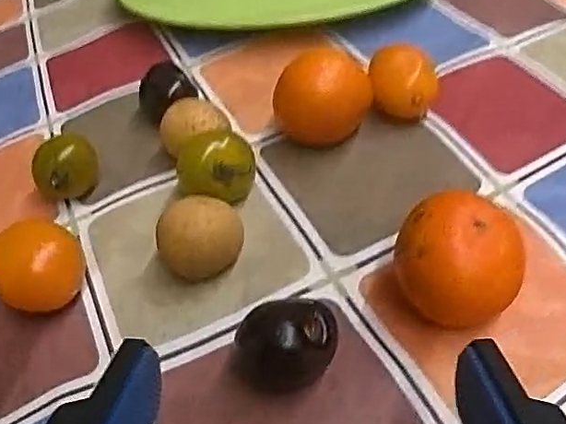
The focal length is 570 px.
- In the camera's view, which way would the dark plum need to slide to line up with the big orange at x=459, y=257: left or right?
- right
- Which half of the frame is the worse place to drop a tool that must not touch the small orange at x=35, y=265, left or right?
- left
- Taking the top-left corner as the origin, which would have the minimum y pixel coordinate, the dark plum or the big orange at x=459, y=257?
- the big orange
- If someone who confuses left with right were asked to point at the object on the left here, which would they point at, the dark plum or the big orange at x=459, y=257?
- the big orange
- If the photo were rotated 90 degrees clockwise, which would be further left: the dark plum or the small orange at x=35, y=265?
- the dark plum
